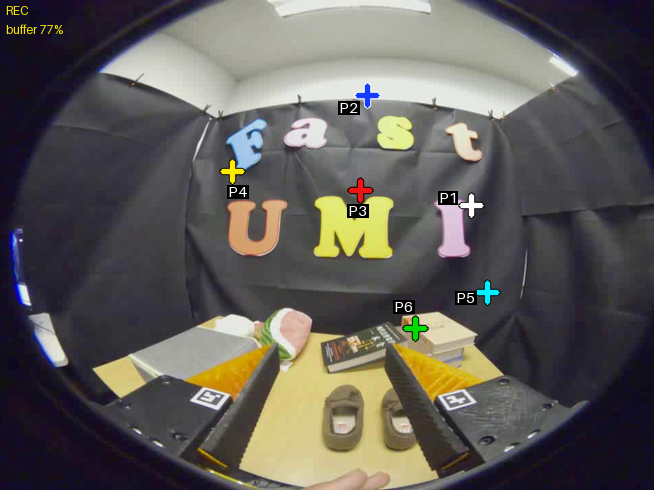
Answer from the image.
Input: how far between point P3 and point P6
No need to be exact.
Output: 72 cm
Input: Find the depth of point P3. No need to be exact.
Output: 99 cm
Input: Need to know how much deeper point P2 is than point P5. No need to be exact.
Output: 16 cm
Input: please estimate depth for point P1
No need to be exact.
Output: 87 cm
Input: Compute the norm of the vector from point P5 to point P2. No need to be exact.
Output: 143 cm
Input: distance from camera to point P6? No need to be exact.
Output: 62 cm
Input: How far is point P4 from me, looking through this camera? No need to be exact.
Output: 111 cm
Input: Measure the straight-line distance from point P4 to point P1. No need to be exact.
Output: 128 cm
